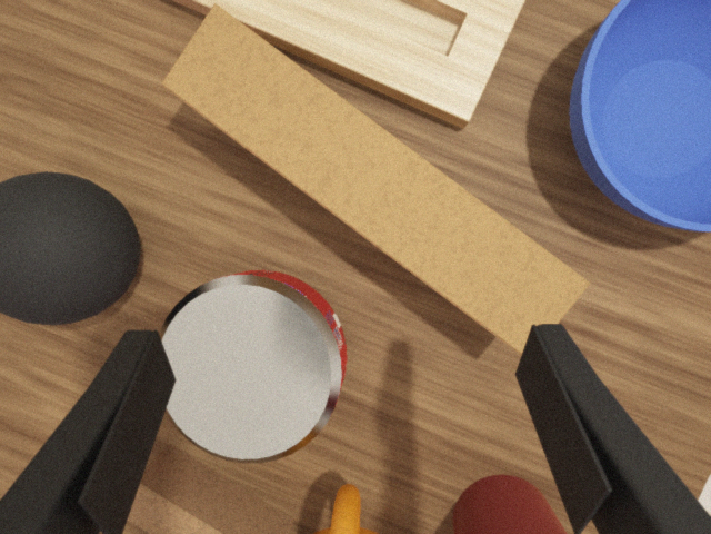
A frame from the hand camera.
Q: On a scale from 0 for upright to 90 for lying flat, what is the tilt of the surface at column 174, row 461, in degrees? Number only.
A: 0
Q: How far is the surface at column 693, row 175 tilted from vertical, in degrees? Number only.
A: 56
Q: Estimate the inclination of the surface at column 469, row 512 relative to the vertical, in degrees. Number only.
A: 1
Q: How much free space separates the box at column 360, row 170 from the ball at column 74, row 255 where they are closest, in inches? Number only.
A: 2.1
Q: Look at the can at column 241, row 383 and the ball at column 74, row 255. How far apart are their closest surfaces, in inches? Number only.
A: 0.9
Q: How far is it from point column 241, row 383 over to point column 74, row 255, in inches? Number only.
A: 3.3
